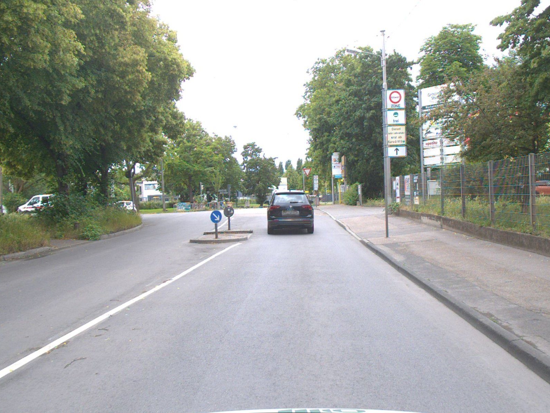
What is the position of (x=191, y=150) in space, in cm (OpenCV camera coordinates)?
(-1117, -713, 7470)

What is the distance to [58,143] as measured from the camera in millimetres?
21938

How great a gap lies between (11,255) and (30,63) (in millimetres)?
5078

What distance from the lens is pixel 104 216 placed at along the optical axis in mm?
26116

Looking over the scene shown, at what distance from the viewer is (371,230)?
21265 millimetres

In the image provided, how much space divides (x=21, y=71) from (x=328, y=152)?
4528 cm

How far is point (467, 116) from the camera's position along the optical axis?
47.4 feet

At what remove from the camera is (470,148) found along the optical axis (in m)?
16.9

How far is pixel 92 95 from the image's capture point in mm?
21724

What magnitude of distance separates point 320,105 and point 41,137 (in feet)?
132

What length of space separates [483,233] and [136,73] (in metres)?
14.6

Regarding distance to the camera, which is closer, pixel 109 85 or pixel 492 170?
pixel 492 170

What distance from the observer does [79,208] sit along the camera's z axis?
80.7 ft

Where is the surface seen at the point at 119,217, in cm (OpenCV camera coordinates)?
(-734, 50, 2643)

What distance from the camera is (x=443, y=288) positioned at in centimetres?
862

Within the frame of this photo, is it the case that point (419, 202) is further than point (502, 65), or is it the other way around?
point (419, 202)

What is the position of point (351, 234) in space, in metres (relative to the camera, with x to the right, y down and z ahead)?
(2.88, 0.99, 20.92)

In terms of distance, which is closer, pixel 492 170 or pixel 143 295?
pixel 143 295

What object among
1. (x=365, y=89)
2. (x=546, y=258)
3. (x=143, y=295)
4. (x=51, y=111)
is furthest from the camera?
(x=365, y=89)

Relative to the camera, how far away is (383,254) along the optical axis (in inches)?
548

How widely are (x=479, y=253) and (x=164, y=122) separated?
70.1 ft

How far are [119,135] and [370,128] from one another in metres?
19.0

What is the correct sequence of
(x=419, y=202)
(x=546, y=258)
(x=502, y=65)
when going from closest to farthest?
(x=546, y=258) → (x=502, y=65) → (x=419, y=202)
